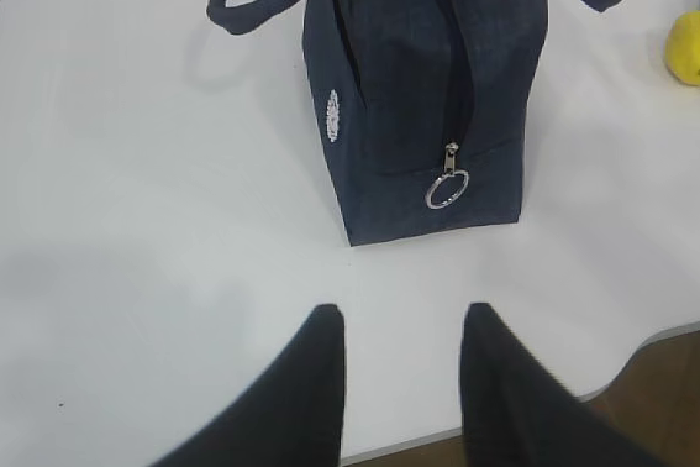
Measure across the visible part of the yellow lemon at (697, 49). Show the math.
Real span ≈ 6.1 cm
Opposite edges: (697, 10), (697, 85)
Span in the image = 85 - 10 = 75 px
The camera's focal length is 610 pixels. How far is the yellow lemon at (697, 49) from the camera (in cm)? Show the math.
Distance = focal length * real span / span in the image = 610 * 6.1 / 75 = 49.6 cm
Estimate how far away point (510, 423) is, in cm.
7.8
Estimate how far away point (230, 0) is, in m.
0.568
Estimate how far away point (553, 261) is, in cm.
41.2
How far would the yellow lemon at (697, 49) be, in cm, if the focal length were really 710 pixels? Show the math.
Distance = focal length * real span / span in the image = 710 * 6.1 / 75 = 57.7 cm
